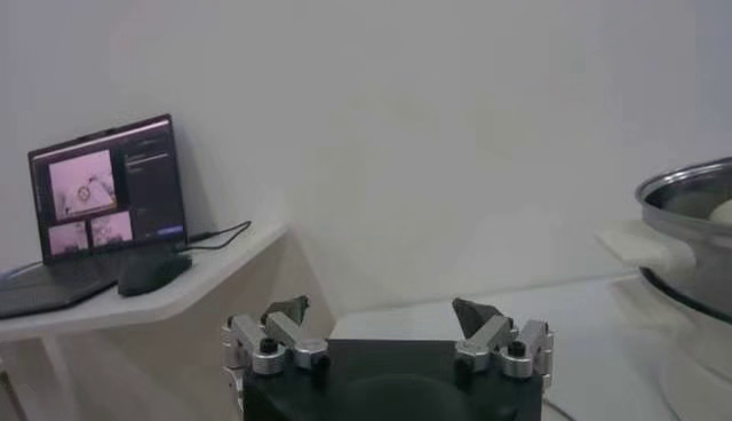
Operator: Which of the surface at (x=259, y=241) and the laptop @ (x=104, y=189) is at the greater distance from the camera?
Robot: The laptop @ (x=104, y=189).
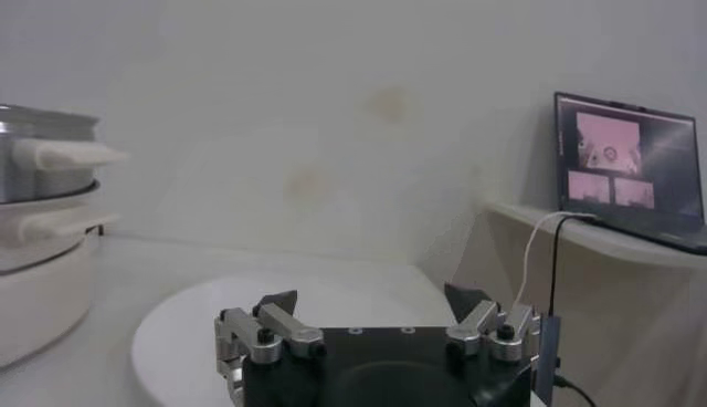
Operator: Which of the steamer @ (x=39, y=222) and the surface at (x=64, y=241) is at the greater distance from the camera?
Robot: The surface at (x=64, y=241).
